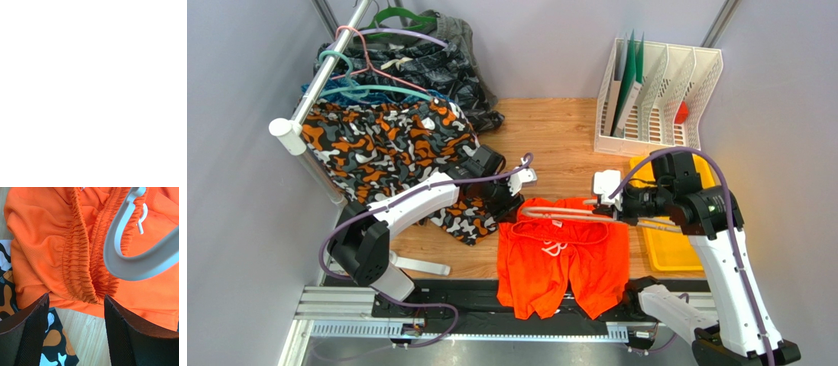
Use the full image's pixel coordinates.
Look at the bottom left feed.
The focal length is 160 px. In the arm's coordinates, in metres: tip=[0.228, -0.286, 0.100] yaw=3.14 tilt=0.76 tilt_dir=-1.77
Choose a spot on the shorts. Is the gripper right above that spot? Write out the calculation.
Shorts: at (58, 236)
Going straight down, the gripper lands at: (71, 289)
Offset right in the image: about -0.012 m
Offset up in the image: about 0.063 m
Image right, in the arm's axes = (cos(yaw), sin(yaw)) = (cos(3.14), sin(3.14)) = (-1.000, 0.002)
Image up, in the arm's axes = (-sin(yaw), cos(yaw)) = (-0.002, -1.000)
Move = offset right * image right + offset up * image up = -0.012 * (-1.000, 0.002) + 0.063 * (-0.002, -1.000) = (0.012, -0.063) m
Goal = tip + move = (0.228, -0.286) + (0.012, -0.063) = (0.240, -0.349) m
Distance to move = sqrt(0.012^2 + (-0.063)^2) = 0.064 m
Lined up (within 0.02 m)? 0.064 >= 0.02, so no
